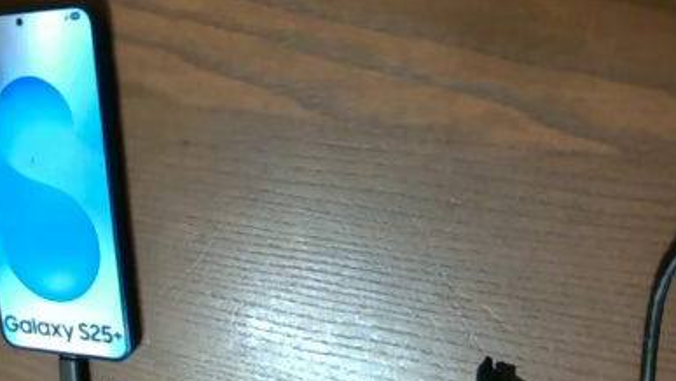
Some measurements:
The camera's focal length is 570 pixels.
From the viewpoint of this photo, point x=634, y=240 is 8.2 inches away.
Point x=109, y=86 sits 9.3 inches from the camera.
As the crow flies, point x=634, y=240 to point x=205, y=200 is 6.5 inches.
